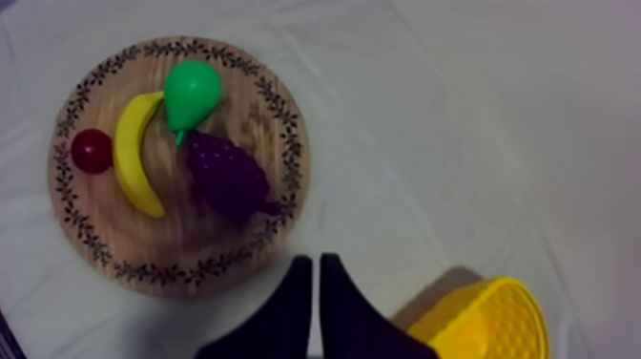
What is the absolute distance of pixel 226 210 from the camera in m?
0.35

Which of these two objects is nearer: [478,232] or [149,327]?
[149,327]

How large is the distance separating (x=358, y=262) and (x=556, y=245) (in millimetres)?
360

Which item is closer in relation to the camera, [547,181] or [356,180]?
[356,180]

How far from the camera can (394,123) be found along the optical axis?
19.10 inches

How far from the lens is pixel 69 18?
0.36 meters

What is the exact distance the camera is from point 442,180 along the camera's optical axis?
0.49 meters

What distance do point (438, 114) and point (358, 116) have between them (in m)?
0.13

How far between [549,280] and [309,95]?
0.48m

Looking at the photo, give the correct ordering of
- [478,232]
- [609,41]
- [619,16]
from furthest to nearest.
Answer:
[478,232] → [609,41] → [619,16]

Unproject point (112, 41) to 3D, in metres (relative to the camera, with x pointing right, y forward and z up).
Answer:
(-0.273, 0.379, 0.173)

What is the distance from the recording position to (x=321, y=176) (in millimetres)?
433

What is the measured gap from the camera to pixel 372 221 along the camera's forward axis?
44.3cm

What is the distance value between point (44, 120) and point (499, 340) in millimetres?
646

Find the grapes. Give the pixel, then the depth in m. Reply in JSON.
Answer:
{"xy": [226, 175], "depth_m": 0.348}

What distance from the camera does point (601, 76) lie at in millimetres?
375

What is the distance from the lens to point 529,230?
1.746ft

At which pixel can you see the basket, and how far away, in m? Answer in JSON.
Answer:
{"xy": [486, 319], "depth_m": 0.455}

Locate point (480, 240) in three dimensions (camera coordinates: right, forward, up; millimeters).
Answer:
(211, 493, -84)
